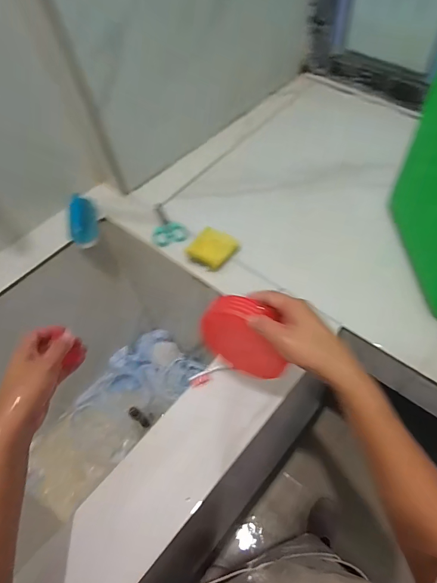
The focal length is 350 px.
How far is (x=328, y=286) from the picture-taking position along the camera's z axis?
636 mm

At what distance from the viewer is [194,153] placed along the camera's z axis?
0.900 meters

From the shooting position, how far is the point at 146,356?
1.005 meters

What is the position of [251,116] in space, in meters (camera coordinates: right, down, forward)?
(0.088, -0.418, 0.963)

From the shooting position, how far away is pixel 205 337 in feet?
1.458

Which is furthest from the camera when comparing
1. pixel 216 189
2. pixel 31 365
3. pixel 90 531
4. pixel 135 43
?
pixel 216 189

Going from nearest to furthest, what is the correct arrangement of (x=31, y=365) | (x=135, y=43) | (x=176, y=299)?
1. (x=31, y=365)
2. (x=135, y=43)
3. (x=176, y=299)

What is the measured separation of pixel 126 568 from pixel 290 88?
1074mm

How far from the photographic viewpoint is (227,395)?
0.534 m

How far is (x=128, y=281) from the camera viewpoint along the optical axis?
34.57 inches

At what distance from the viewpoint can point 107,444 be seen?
89.0 cm

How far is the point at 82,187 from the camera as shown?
84.4 cm

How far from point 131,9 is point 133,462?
0.727 m

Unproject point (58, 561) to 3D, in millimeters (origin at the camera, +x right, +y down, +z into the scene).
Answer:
(-208, 350, 421)

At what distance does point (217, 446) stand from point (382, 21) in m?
0.972

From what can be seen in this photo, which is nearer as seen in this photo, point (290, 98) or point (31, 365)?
point (31, 365)

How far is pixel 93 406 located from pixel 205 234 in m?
0.576

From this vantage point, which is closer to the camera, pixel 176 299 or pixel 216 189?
pixel 216 189

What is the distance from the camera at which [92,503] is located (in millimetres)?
452

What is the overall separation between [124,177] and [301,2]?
0.589 metres

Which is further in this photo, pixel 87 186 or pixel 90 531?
pixel 87 186

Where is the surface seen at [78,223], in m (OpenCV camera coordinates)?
(-0.261, -0.118, 0.735)

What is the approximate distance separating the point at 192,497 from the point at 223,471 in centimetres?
5.5
